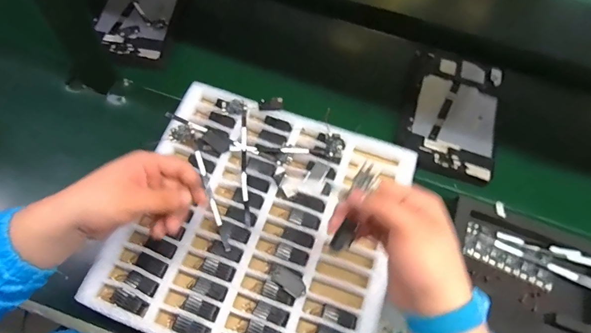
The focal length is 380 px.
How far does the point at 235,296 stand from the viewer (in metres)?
0.44

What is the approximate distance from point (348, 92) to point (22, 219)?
0.56 metres

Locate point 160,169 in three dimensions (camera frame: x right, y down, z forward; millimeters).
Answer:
(-136, 3, 366)

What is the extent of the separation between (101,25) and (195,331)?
23.42 inches

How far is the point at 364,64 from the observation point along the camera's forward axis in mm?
746

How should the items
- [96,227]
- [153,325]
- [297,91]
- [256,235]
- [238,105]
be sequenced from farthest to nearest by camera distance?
[297,91], [238,105], [256,235], [153,325], [96,227]

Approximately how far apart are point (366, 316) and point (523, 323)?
257 millimetres

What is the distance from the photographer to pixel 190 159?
20.41 inches

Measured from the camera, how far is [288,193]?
0.50 m

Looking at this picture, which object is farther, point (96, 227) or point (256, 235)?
point (256, 235)

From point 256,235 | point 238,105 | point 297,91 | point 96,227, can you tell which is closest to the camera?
point 96,227

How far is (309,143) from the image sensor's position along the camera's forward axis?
54.7cm

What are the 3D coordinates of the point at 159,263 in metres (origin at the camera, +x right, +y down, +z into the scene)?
(-0.170, 0.121, 0.451)

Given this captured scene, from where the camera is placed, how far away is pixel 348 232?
0.36 meters

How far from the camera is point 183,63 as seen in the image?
2.235 feet

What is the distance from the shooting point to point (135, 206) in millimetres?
344

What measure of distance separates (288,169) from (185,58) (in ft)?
1.05

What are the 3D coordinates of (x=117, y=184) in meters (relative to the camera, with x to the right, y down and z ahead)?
(-0.172, 0.017, 0.347)

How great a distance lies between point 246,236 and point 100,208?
0.19m

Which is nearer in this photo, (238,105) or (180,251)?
(180,251)

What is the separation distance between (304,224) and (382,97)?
13.16 inches

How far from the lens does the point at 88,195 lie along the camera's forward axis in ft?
1.10

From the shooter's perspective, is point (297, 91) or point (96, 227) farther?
point (297, 91)
